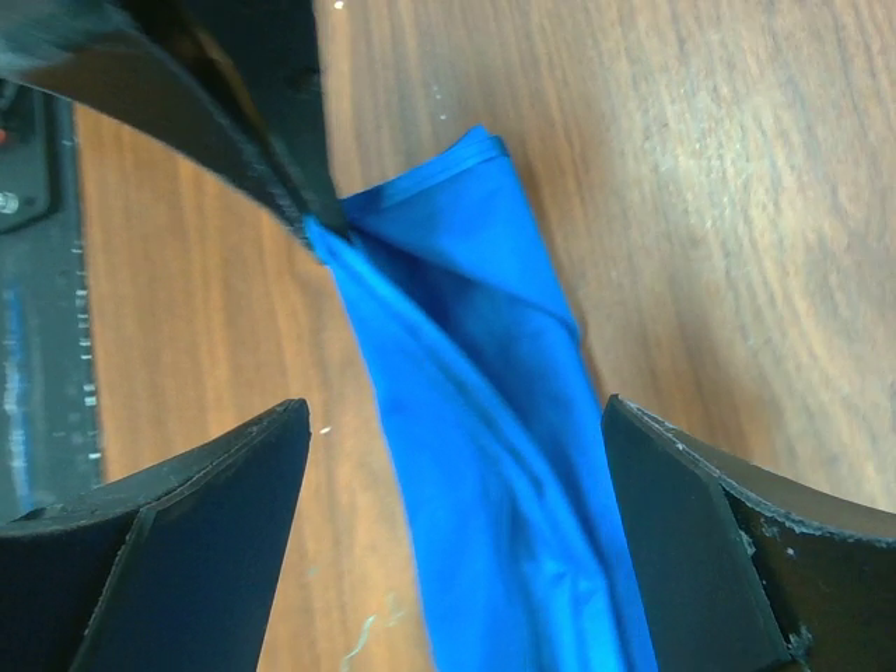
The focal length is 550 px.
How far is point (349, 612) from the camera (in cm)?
24.3
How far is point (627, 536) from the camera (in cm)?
13.0
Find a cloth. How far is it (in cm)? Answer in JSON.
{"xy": [465, 325], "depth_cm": 22.3}
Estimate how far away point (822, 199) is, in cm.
18.1
